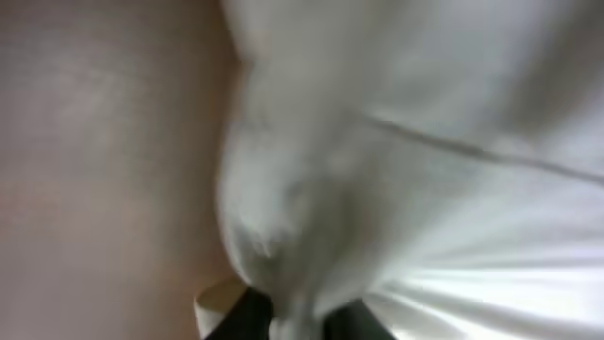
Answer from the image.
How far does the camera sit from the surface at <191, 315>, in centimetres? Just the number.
14
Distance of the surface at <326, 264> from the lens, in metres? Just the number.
0.09
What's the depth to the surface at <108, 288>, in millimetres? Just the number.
128
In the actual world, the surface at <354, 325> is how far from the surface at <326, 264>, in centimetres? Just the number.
3
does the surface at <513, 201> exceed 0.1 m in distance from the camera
no
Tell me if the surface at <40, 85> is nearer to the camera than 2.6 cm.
no
